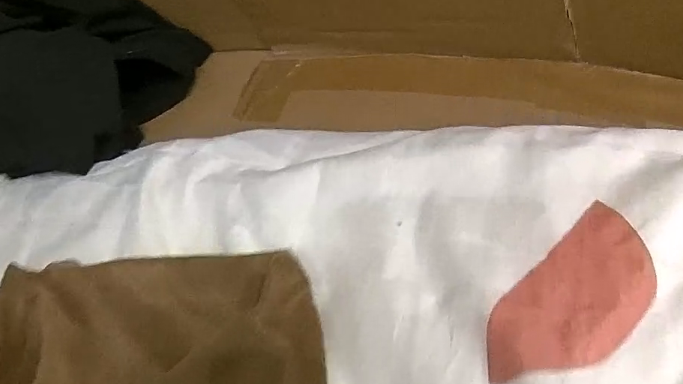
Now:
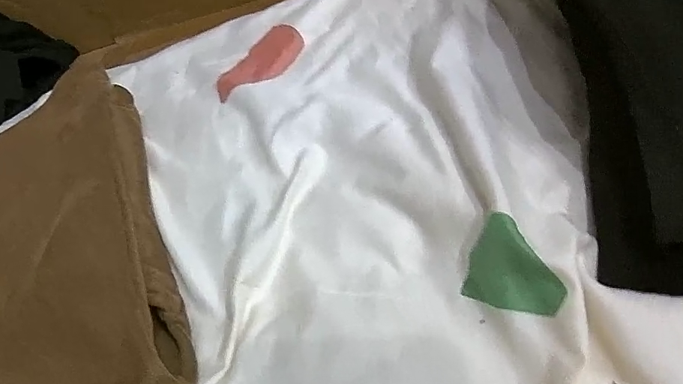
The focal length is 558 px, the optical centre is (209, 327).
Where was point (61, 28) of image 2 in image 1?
[185, 11]
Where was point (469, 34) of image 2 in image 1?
out of view
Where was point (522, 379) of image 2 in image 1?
out of view
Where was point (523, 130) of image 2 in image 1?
out of view
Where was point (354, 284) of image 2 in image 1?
out of view
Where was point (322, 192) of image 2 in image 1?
out of view
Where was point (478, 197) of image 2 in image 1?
out of view
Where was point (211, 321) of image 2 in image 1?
out of view
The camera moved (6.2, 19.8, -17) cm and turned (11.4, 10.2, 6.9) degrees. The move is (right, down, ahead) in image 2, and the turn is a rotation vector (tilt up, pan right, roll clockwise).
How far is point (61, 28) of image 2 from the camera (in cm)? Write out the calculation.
Match in image 1: (185, 11)
Lens distortion: too large to triangulate
Depth ~ 56.7 cm
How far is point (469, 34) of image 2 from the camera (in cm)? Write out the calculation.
Match in image 1: out of view, so can't triangulate
Depth ~ 26.6 cm
